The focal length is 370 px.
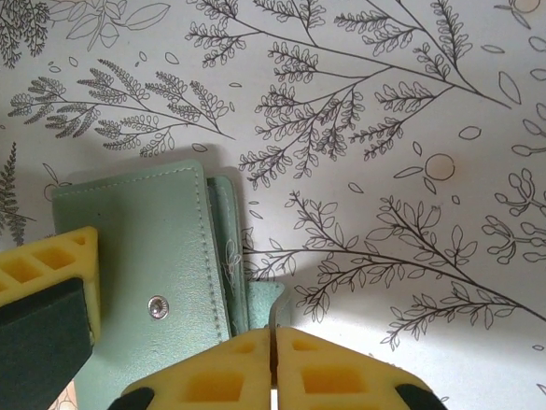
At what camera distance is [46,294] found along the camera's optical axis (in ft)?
0.322

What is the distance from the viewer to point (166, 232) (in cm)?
13.1

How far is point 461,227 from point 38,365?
0.135m

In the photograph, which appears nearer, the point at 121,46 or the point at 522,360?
the point at 522,360

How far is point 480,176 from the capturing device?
117mm

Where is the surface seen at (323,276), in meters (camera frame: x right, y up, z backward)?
(0.018, -0.026, -0.132)

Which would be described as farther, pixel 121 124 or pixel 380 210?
pixel 121 124

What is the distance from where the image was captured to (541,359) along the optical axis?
11.5 cm

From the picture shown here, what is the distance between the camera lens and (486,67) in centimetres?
11.4

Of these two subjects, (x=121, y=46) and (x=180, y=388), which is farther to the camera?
(x=121, y=46)

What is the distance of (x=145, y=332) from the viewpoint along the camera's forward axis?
0.135 metres

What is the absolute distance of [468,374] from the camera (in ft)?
0.397

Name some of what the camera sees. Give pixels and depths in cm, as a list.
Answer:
- card holder (163,253): 13.2 cm
- small metal snap stud (158,306): 13.3 cm

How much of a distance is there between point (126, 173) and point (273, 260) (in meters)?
0.072

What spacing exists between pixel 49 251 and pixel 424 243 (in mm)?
123

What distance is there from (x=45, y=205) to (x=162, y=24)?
0.095 m

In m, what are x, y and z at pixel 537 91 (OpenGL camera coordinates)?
(0.081, 0.034, -0.111)

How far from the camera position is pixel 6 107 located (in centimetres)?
16.6
